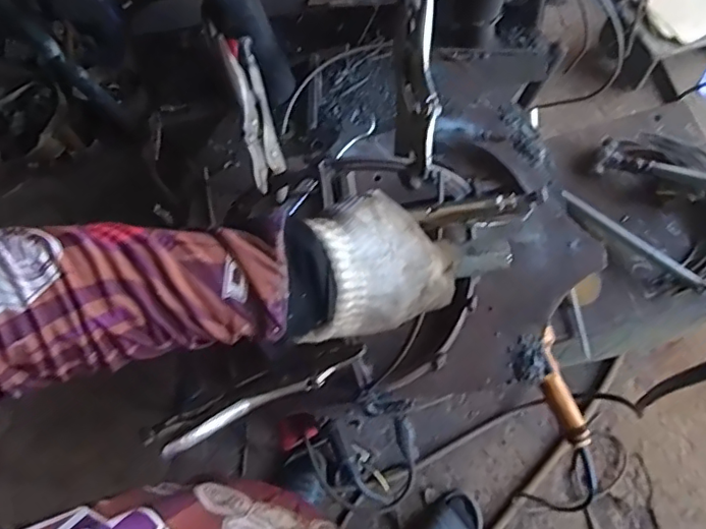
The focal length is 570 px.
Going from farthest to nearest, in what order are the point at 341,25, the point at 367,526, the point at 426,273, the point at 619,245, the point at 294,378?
the point at 367,526 → the point at 619,245 → the point at 341,25 → the point at 294,378 → the point at 426,273

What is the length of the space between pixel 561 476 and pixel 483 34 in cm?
95.8

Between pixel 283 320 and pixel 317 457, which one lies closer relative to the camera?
pixel 283 320

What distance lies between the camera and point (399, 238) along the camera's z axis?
374 mm

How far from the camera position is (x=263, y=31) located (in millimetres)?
585

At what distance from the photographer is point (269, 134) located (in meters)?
0.53

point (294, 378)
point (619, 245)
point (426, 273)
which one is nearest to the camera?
point (426, 273)

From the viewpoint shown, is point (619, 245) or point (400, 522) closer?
point (619, 245)

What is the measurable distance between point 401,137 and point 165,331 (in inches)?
11.14

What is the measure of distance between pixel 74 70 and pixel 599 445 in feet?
4.79

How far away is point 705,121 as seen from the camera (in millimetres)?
1498

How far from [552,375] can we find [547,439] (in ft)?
1.81

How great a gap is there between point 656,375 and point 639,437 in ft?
0.48

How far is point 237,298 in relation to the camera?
33.1 cm

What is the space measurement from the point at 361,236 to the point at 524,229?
256 mm

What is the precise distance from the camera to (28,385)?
324 millimetres

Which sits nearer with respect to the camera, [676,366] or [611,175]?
[611,175]

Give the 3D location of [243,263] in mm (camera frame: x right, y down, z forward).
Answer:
(-62, -1, 331)

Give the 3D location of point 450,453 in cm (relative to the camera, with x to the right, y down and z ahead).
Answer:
(21.4, 40.6, 128.7)

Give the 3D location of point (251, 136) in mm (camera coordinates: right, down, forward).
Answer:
(-91, -116, 506)

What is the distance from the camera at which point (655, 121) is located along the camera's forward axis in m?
0.89

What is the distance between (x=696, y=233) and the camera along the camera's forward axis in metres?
0.82

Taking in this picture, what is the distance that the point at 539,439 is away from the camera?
4.116ft
